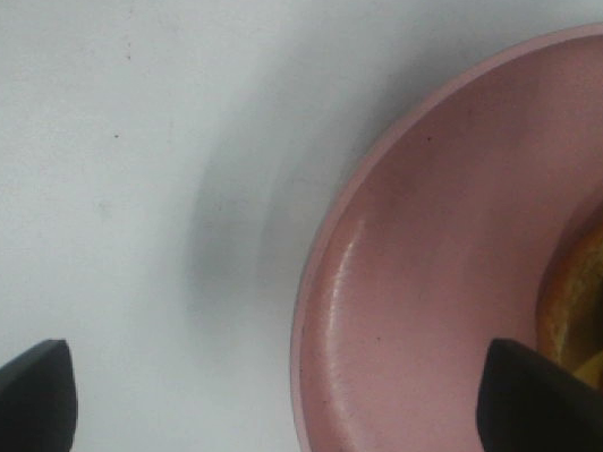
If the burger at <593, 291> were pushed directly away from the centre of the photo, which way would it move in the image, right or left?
right
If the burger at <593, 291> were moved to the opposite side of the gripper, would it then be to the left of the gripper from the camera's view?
yes
